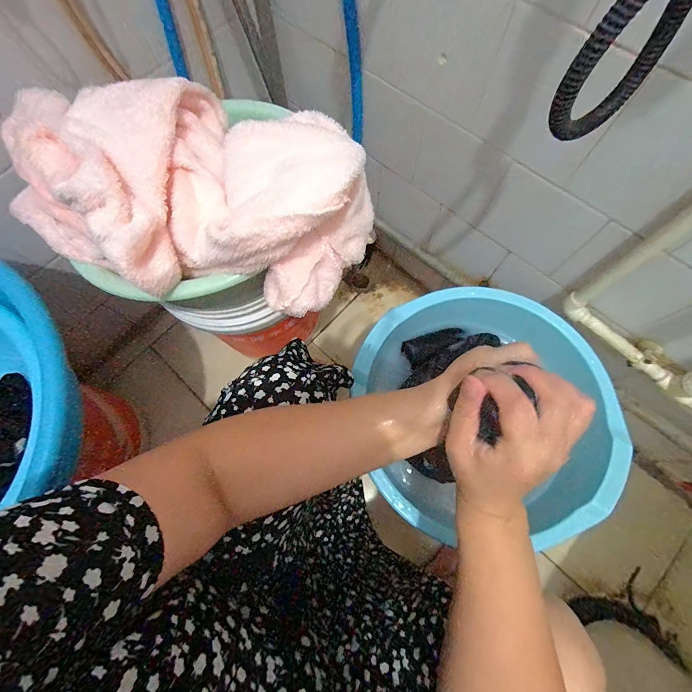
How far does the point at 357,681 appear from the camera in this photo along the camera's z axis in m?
0.335

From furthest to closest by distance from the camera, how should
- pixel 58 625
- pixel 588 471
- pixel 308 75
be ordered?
pixel 308 75
pixel 588 471
pixel 58 625

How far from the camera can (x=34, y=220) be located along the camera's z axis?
0.395m

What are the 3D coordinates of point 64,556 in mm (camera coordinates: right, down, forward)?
(-143, 106, 169)

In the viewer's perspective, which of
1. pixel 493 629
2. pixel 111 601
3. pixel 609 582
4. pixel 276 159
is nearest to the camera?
pixel 111 601

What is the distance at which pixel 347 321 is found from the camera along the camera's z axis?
0.896m

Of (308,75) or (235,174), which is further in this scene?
(308,75)

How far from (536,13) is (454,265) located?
0.399 metres

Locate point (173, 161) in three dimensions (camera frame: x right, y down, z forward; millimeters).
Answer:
(-178, -191, 343)

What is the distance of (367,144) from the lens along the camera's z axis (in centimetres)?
63.6

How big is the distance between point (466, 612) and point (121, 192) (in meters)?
0.463

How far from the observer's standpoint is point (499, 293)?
521 mm

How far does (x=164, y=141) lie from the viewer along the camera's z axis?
0.333 meters

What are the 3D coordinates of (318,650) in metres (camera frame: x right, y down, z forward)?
(-0.027, 0.299, 0.332)

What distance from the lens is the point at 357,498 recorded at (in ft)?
2.144

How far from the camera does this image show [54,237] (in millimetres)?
390

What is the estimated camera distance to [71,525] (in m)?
0.181

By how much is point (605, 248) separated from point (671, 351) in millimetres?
195

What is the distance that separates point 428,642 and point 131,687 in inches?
10.43

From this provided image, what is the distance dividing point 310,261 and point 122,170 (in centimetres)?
19.4

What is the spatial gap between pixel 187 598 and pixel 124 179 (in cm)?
35.7

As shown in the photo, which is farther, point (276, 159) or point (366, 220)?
point (366, 220)
